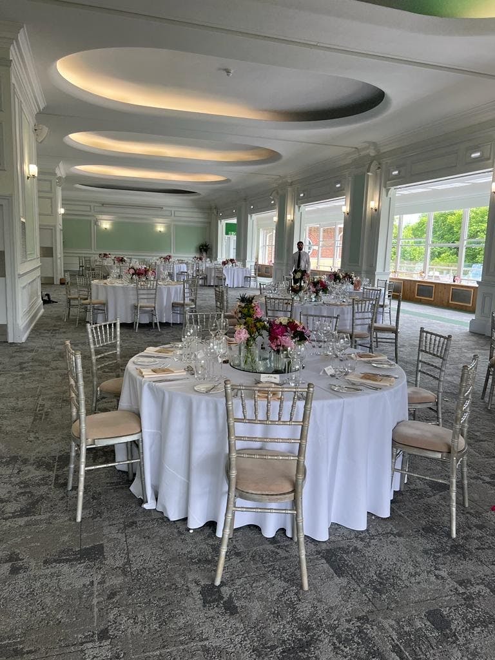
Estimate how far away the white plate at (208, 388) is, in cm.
266.2
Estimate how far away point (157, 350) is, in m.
3.582
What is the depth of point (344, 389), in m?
2.727
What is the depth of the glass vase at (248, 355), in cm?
321.7
